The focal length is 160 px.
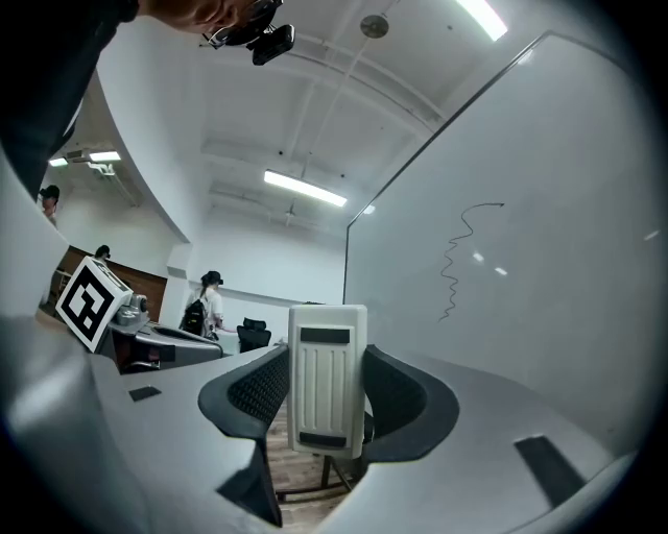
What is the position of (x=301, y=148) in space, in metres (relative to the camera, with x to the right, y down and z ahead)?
(-0.467, -1.739, 1.985)

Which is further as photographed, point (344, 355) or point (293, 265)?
point (293, 265)

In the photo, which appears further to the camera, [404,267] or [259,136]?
[259,136]

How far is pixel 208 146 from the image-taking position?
179.4cm

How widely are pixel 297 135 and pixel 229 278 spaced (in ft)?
8.919

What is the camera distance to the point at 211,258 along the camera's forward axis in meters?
2.647

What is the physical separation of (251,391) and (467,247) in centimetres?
41.1

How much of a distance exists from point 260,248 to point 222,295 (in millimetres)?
1189

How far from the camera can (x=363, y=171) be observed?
232.9 cm

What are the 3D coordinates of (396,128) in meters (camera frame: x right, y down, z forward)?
(0.844, -1.839, 1.623)

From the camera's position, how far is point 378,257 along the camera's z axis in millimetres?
608

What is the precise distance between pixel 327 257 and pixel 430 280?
3304 millimetres

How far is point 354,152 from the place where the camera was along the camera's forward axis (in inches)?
80.09

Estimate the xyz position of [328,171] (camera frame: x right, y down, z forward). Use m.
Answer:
(-0.074, -1.555, 2.353)

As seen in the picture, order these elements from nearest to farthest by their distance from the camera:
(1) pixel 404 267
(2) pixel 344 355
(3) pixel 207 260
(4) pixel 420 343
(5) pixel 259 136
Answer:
(2) pixel 344 355 → (4) pixel 420 343 → (1) pixel 404 267 → (5) pixel 259 136 → (3) pixel 207 260

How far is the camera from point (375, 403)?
0.075 m

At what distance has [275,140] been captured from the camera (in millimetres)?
1855

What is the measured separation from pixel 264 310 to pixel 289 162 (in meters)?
2.683

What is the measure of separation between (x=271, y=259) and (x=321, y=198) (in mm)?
1673

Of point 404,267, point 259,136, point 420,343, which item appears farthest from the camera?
point 259,136

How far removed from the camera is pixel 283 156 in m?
2.105

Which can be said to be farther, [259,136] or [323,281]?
[323,281]

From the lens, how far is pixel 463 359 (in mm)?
232
